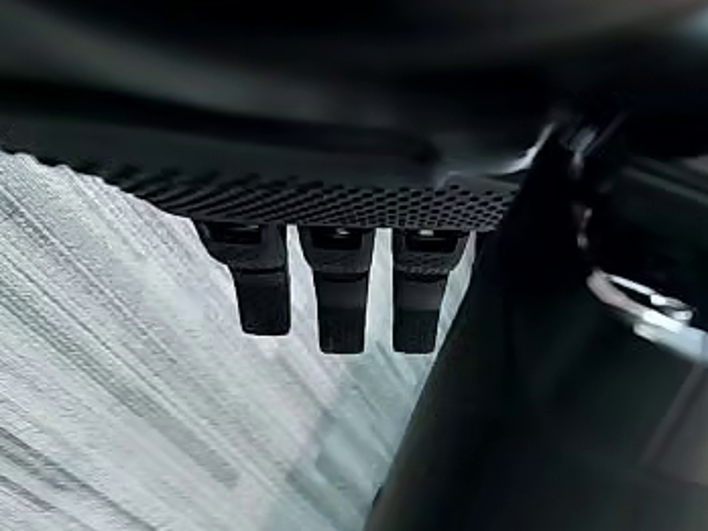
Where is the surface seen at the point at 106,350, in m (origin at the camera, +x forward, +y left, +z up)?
(0.814, 0.317, -0.113)

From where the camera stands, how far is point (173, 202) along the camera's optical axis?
9.0 cm

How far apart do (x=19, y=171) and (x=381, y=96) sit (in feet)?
2.556

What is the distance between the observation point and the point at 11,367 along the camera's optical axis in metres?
0.729

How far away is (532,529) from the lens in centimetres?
6.8

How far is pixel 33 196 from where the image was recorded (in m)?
0.756

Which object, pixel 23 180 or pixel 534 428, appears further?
pixel 23 180

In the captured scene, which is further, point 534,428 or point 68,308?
point 68,308

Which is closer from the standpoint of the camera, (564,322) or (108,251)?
(564,322)

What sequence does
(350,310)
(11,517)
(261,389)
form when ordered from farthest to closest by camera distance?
(261,389) > (11,517) > (350,310)

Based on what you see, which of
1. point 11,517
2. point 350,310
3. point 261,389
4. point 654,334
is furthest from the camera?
point 261,389

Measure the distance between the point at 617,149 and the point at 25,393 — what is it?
0.806 metres

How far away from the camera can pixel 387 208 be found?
9.2 cm

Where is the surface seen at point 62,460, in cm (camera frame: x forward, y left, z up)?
(76.5, 35.8, -24.2)

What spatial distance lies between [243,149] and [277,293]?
9.4 cm

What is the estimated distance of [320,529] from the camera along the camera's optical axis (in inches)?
44.93

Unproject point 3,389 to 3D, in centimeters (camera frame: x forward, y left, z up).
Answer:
(72.0, 39.5, -14.3)

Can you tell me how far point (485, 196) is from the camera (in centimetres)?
8.9

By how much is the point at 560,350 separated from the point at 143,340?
855mm

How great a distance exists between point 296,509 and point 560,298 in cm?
112.5

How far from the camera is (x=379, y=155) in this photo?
0.216ft

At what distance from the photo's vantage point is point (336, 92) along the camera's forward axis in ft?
0.202

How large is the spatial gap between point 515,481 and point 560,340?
1.8 cm
